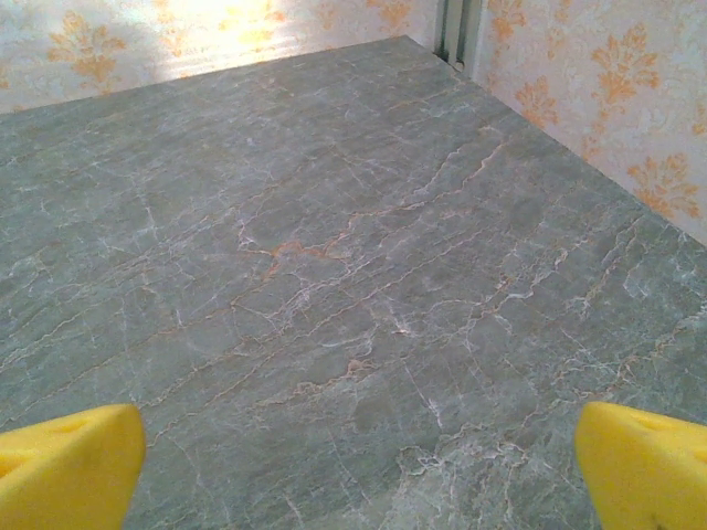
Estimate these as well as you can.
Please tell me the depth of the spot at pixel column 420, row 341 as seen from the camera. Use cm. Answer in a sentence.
The picture puts the spot at pixel column 420, row 341 at a depth of 19.2 cm.
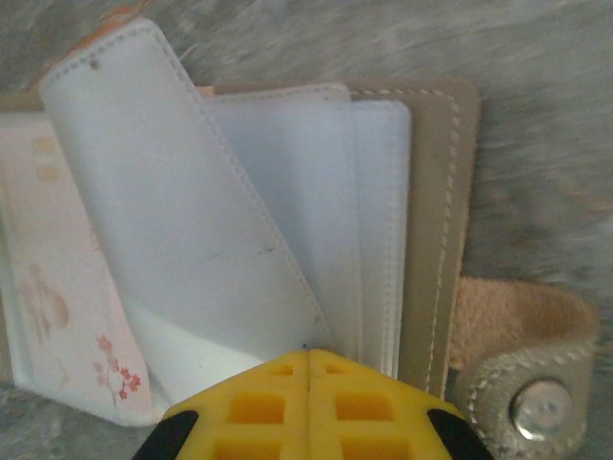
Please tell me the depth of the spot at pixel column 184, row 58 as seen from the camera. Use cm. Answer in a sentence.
The picture puts the spot at pixel column 184, row 58 at a depth of 9.6 cm.
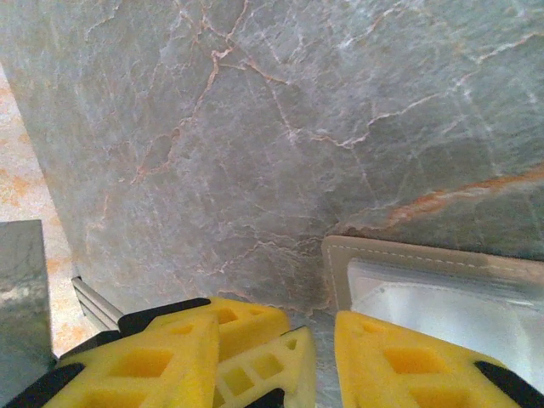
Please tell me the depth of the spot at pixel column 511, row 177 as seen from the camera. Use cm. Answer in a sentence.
The picture puts the spot at pixel column 511, row 177 at a depth of 8.7 cm.
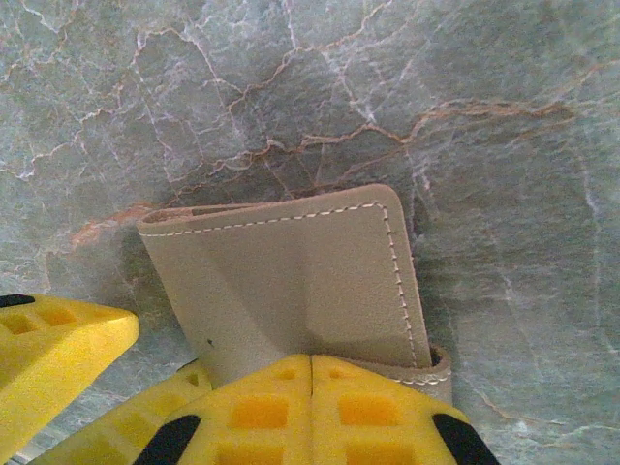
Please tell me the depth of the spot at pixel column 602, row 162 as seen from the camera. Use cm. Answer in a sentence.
The picture puts the spot at pixel column 602, row 162 at a depth of 7.0 cm.
